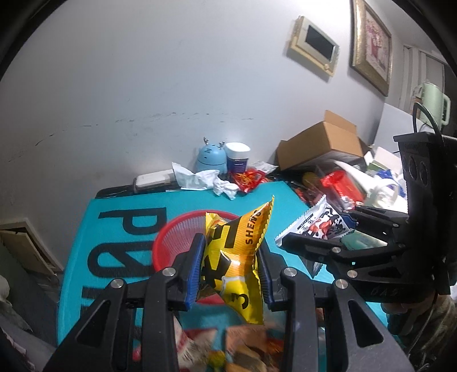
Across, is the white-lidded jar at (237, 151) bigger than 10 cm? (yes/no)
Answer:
No.
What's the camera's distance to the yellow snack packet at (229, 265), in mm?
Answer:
89 mm.
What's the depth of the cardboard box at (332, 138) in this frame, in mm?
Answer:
407 mm.
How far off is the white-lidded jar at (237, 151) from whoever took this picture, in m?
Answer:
0.489 m.
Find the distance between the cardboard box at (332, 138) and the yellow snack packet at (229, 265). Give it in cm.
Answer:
46.8 cm.
